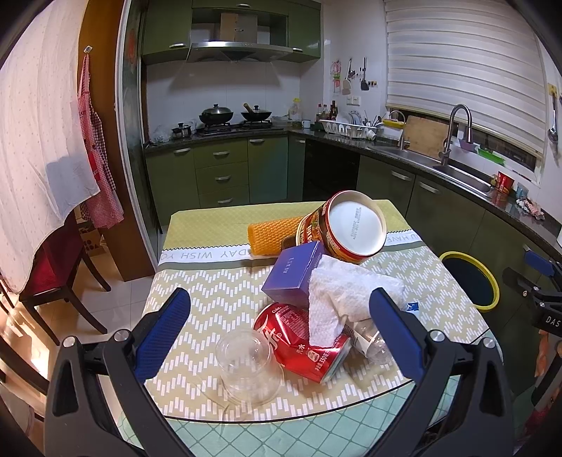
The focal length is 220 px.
Prompt: What's the distance from my viewpoint to the table at 211,281? Answer in mm.
Response: about 367 mm

Prompt: What's the distance from my viewpoint to pixel 207,129? Answer in mm.
Response: about 1755 mm

Prompt: What's the distance from my viewpoint to pixel 421,263? Answer in mm.
Response: about 402 mm

Prompt: What's the distance from my viewpoint to pixel 293,259? Answer in mm.
Response: about 299 mm

Prompt: What's the distance from my viewpoint to pixel 248,313? Answer in mm.
Response: about 312 mm

Prompt: What's the distance from my viewpoint to pixel 175,274? Answer in mm.
Response: about 377 mm

